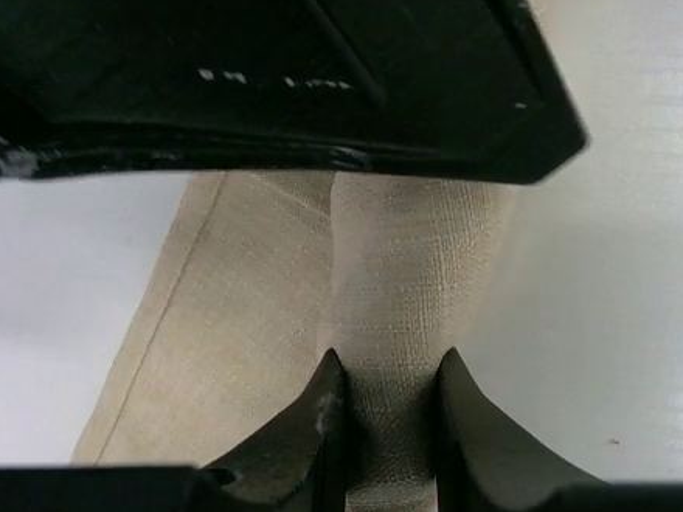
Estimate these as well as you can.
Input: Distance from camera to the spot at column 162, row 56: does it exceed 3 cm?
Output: Yep.
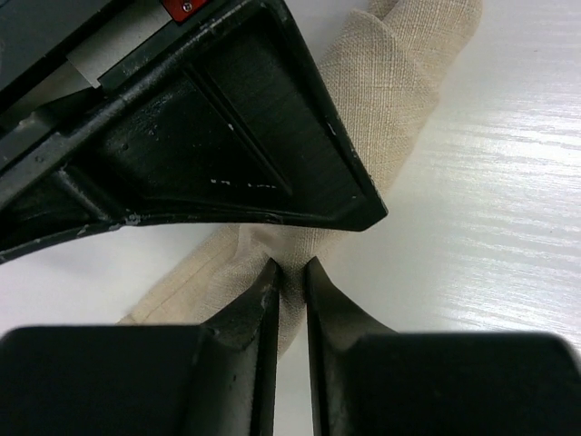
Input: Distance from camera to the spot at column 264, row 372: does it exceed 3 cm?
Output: Yep.
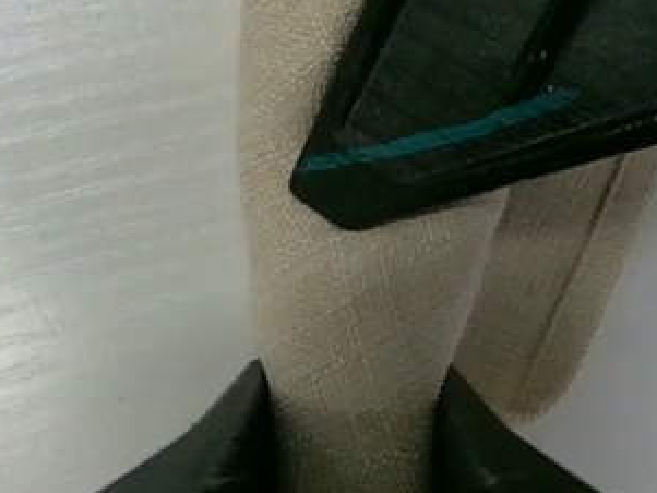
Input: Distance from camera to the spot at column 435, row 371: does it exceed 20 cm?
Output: Nope.
